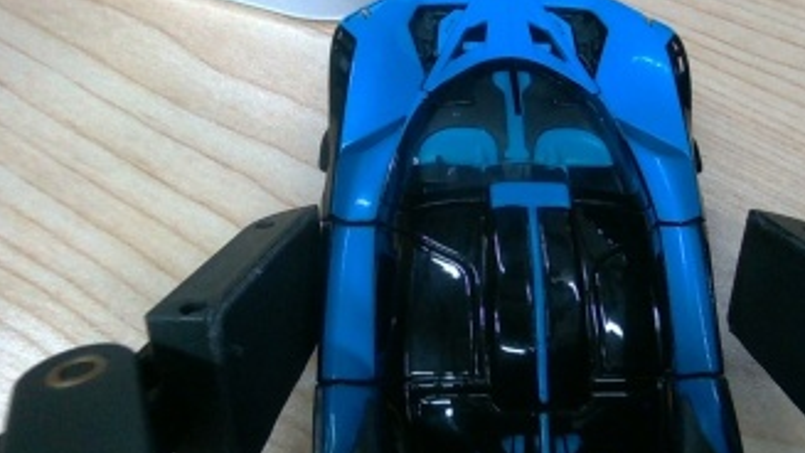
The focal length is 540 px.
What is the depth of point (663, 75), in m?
0.086
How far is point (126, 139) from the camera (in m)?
0.115
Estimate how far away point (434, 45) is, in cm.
8.7
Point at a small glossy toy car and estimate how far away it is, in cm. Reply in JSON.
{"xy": [523, 392], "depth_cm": 6.9}
